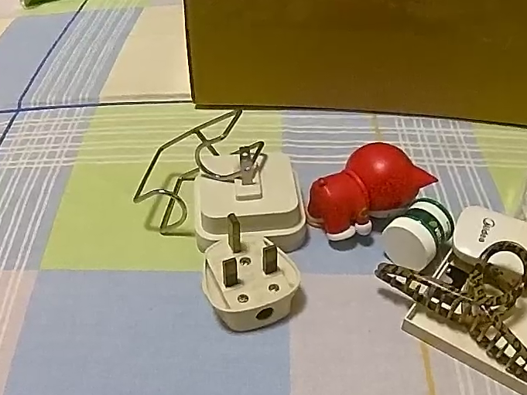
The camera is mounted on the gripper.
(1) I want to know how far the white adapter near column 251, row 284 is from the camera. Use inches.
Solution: 11.6 inches
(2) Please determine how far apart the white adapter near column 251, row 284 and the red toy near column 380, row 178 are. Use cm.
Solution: 9.7 centimetres
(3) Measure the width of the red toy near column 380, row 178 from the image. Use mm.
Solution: 36 millimetres
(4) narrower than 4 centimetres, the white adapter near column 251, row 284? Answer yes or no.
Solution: No
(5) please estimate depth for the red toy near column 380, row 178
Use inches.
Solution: 12.9 inches
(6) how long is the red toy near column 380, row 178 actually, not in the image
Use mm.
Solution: 67 millimetres
